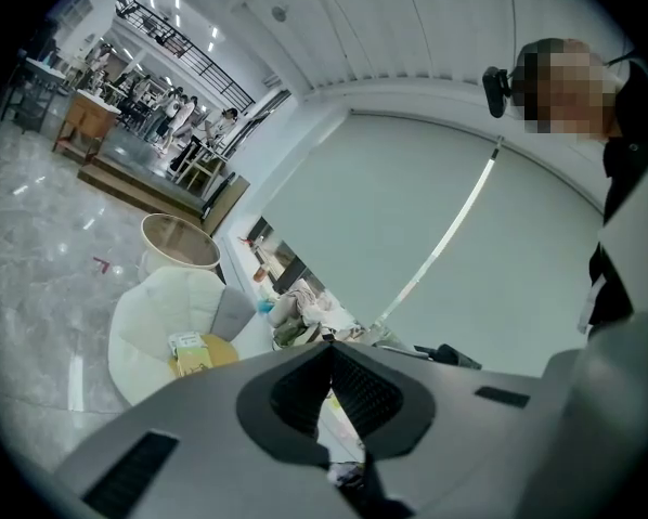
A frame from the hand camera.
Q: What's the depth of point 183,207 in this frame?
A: 2008 millimetres.
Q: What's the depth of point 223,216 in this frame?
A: 2015 millimetres.
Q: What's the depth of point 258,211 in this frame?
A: 1913 millimetres.
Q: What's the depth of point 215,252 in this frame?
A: 1181 millimetres.
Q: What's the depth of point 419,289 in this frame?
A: 829 millimetres.
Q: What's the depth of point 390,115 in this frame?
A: 1388 millimetres.
